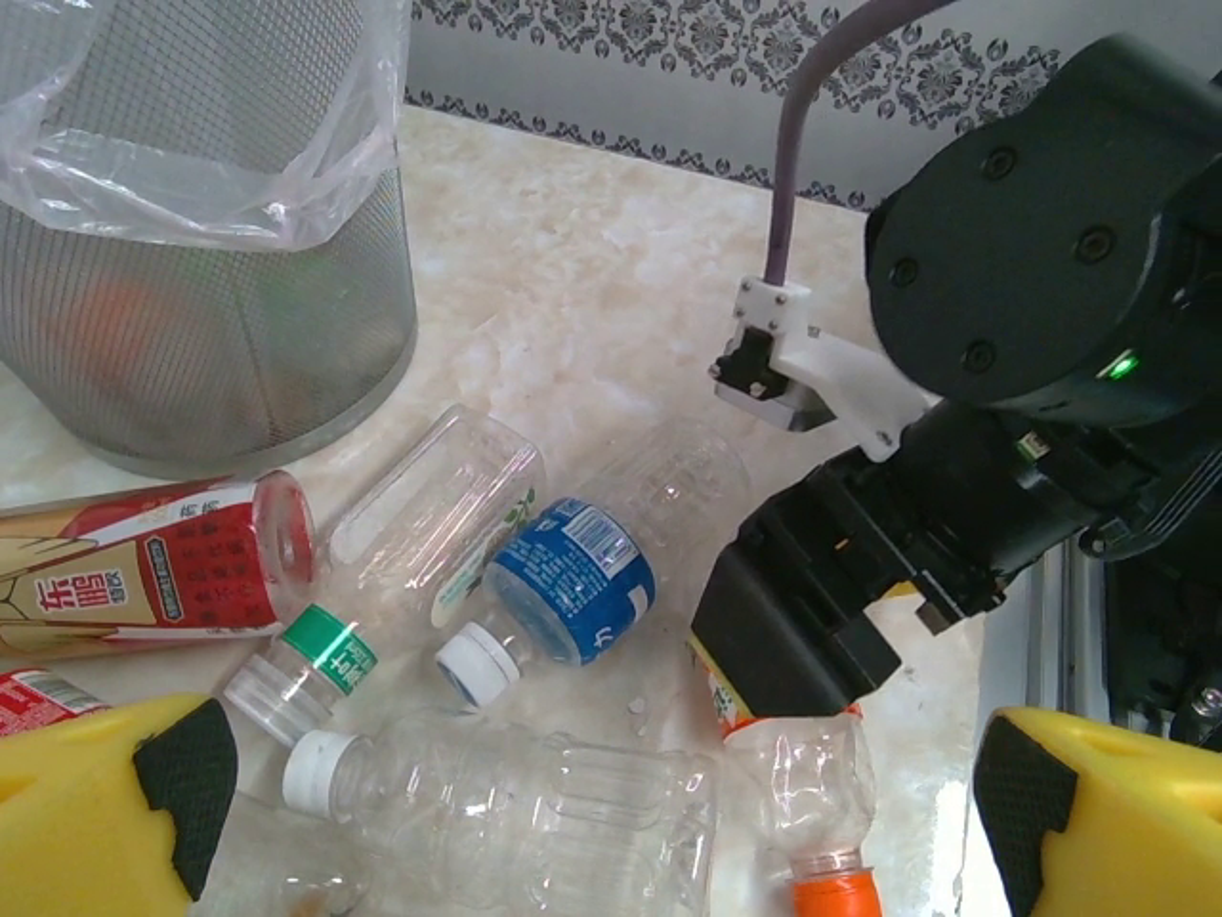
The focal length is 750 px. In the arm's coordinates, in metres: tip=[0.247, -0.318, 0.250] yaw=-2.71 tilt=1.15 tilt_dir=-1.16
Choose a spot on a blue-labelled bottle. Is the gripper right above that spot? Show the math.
Blue-labelled bottle: at (564, 583)
Where the gripper would land: below the picture
Error right in the picture ~ -0.009 m
Error up in the picture ~ 0.123 m
Picture right, in the arm's axes = (cos(yaw), sin(yaw)) = (cos(-2.71), sin(-2.71)) = (-0.908, -0.418)
Picture up, in the arm's axes = (-sin(yaw), cos(yaw)) = (0.418, -0.908)
Move = error right * picture right + error up * picture up = -0.009 * (-0.908, -0.418) + 0.123 * (0.418, -0.908) = (0.060, -0.108) m
Target = tip + move = (0.247, -0.318) + (0.060, -0.108) = (0.307, -0.426) m
Distance to move = sqrt(0.060**2 + (-0.108)**2) = 0.124 m
Lined up (within 0.02 m)? 0.124 >= 0.02, so no
